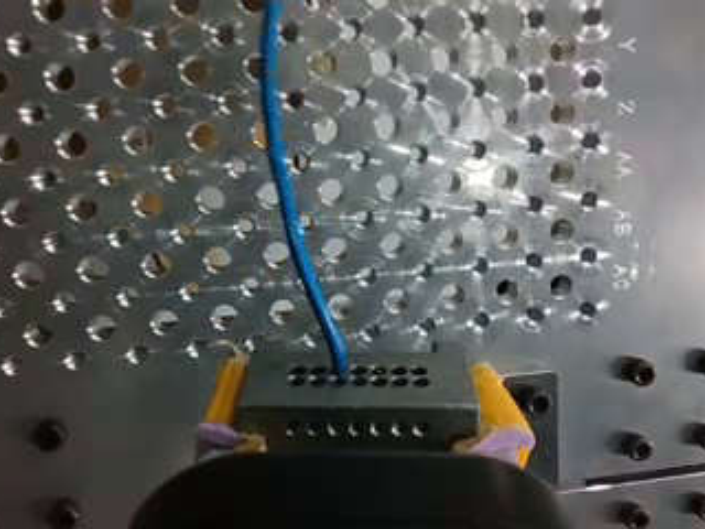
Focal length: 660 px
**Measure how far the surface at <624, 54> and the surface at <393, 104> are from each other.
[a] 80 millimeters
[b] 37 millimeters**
a

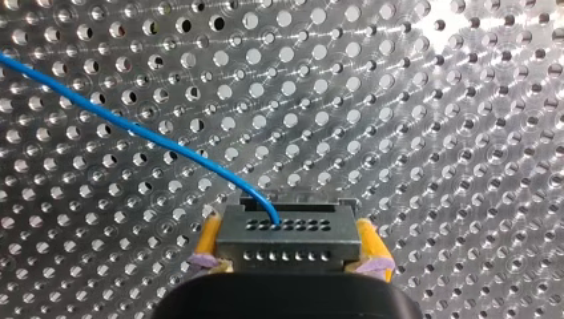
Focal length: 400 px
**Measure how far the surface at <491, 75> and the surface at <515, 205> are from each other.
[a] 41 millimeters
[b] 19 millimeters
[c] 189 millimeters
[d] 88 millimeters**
d

